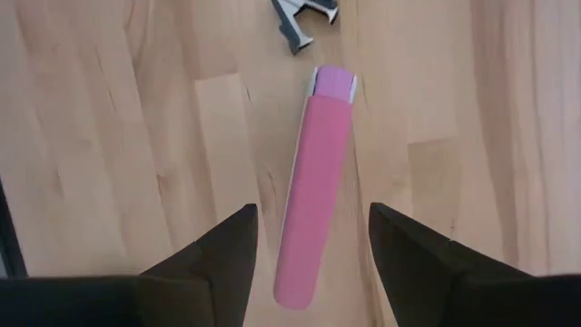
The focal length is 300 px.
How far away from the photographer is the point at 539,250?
0.271m

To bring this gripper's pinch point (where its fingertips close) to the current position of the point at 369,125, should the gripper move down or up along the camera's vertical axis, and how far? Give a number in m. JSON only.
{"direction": "up", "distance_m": 0.053}

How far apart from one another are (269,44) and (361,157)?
128mm

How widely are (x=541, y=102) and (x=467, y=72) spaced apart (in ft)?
0.231

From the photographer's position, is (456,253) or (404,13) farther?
(404,13)

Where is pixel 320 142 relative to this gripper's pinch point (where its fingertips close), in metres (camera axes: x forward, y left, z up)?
(0.095, -0.012, 0.034)

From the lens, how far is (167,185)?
271 mm

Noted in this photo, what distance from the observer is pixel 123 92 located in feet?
0.858

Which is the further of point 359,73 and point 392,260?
point 359,73

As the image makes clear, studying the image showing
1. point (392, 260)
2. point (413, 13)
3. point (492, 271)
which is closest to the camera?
point (492, 271)

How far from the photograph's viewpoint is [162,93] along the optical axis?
261 mm

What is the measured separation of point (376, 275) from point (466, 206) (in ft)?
0.343

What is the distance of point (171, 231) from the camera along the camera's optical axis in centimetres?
27.7

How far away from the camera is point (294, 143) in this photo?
0.866 feet

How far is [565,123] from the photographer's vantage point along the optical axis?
0.256 metres

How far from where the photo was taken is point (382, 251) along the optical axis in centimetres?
9.3

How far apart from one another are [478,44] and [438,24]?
4.0 cm

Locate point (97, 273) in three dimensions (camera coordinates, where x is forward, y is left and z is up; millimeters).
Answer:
(284, 186, -106)

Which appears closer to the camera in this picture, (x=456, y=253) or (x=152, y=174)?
(x=456, y=253)

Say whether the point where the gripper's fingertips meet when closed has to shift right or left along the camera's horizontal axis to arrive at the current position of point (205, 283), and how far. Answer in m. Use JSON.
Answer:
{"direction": "left", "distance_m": 0.026}

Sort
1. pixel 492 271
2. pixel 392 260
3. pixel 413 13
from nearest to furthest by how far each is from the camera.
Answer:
1. pixel 492 271
2. pixel 392 260
3. pixel 413 13

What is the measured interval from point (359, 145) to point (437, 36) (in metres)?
0.113

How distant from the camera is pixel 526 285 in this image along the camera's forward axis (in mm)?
44

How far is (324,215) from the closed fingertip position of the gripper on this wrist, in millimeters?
96

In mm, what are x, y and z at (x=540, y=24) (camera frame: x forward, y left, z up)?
(246, -213, 119)

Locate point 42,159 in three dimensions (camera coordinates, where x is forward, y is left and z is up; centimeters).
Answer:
(27.1, 22.9, 0.5)

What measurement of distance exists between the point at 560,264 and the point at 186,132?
368 millimetres
